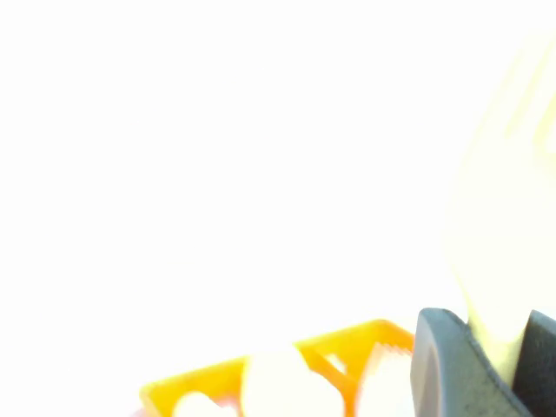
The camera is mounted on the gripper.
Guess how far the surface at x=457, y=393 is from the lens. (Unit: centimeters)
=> 7.9
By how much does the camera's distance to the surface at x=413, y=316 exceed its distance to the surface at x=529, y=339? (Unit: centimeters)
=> 45.2
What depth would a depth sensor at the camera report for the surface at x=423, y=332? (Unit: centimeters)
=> 10.6
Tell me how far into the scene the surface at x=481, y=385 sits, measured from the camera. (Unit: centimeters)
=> 8.1
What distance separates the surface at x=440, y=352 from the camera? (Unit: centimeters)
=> 9.1
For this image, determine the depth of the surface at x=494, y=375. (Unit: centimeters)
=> 8.5
